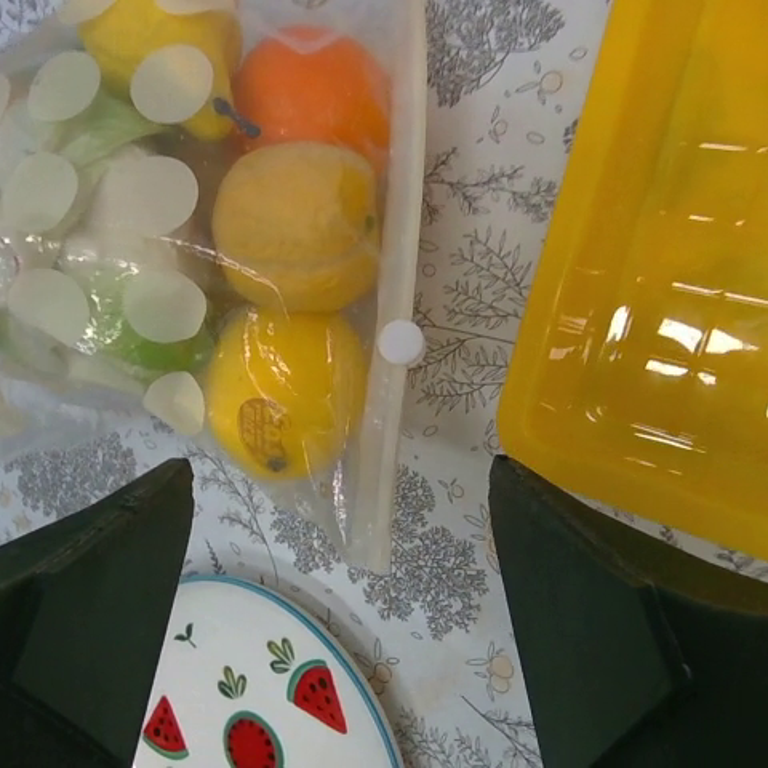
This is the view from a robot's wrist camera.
<question>Which way to the yellow fruit seen at column 298, row 231 from the tool tip, left or right?</question>
<answer>Left</answer>
<question>how much further does the gripper need to advance to be level with the orange fruit seen at column 308, row 84
Give it in centimetres.</question>
<answer>14.5 centimeters</answer>
<question>Relative to the TCP, is the orange fruit seen at column 308, row 84 off to the right? Answer yes or no.</question>
<answer>No</answer>
